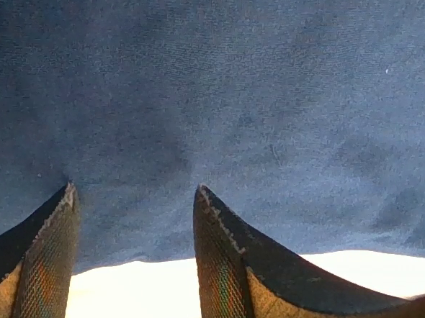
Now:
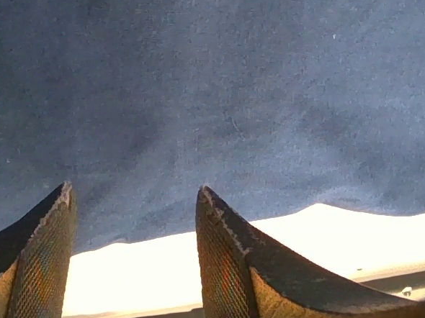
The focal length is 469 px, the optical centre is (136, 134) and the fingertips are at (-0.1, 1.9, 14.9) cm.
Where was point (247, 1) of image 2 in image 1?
[306, 31]
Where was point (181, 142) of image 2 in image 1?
[216, 167]
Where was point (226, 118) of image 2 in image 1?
[266, 145]
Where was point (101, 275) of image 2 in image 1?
[119, 290]
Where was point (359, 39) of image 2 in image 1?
[411, 75]
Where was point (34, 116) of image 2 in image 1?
[72, 131]
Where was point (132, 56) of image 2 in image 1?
[183, 78]
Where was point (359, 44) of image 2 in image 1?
[410, 80]
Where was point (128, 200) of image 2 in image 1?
[153, 218]
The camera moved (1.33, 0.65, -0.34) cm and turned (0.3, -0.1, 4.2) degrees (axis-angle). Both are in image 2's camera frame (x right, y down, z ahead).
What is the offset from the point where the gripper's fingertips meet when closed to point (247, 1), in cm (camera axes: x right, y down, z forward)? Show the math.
In image 1: (306, 31)
Lens distortion: small
Without the rotation = (306, 31) rotated by (-0.3, 0.1, -4.2) degrees = (299, 21)
Shift in x = 299 - 247 = 52 px
Pixels from centre = 299 - 136 = 163 px
Depth = (focal length * move right - pixels from centre * move ahead) / shift = (469 * 1.33 - 163 * (-0.34)) / 52 = (623.77 - (-55.42)) / 52 = 679.19 / 52 = 13.1 cm
Right of the camera = (x - centre x) * depth / focal length = (247 - 136) * 13.1 / 469 = 3.1 cm
Down from the camera = (y - centre y) * depth / focal length = (1 - 134) * 13.1 / 469 = -3.7 cm
Offset = (right, down, depth) - fingertips = (3.1, -3.7, 13.1) - (-0.1, 1.9, 14.9) = (3.2, -5.6, -1.8) cm
Between the fingers? no
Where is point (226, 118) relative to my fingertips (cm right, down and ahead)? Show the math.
In image 1: (266, 145)
Lens distortion: small
Without the rotation = (266, 145) rotated by (-0.3, 0.1, -4.2) degrees = (267, 138)
Shift in x = 267 - 226 = 41 px
Pixels from centre = 267 - 136 = 131 px
Depth = (focal length * move right - pixels from centre * move ahead) / shift = (469 * 1.33 - 131 * (-0.34)) / 41 = (623.77 - (-44.54)) / 41 = 668.31 / 41 = 16.3 cm
Right of the camera = (x - centre x) * depth / focal length = (226 - 136) * 16.3 / 469 = 3.1 cm
Down from the camera = (y - centre y) * depth / focal length = (118 - 134) * 16.3 / 469 = -0.6 cm
Offset = (right, down, depth) - fingertips = (3.1, -0.6, 16.3) - (-0.1, 1.9, 14.9) = (3.2, -2.5, 1.4) cm
Between the fingers? no
